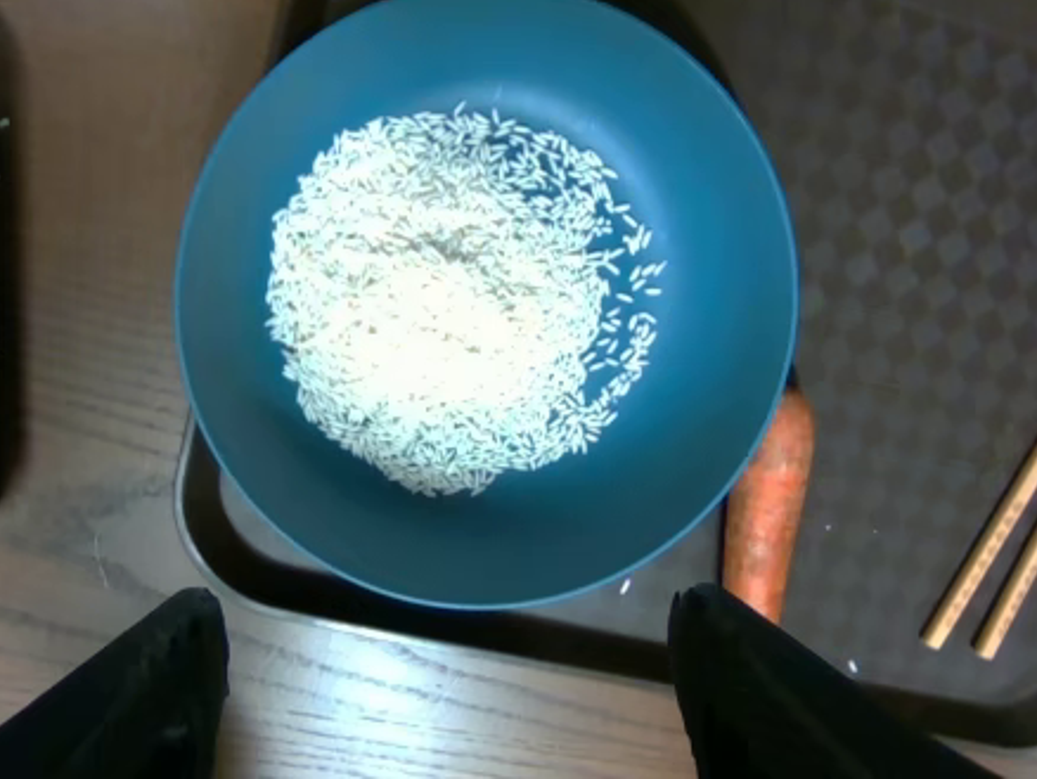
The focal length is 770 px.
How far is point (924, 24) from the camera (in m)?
0.294
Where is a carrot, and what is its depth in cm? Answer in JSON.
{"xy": [763, 510], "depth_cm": 29.1}
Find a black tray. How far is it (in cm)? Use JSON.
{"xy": [974, 107], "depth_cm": 30.1}
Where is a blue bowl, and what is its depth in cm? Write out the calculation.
Location: (510, 46)
Edge pixels: (176, 295), (796, 295)
Span in the image = 796 - 176 = 620 px
True span ≈ 20.5 cm
Distance from the camera = focal length × true span / span in the image = 770 × 20.5 / 620 = 25.5 cm
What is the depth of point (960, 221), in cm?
30.8
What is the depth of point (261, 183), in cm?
25.9
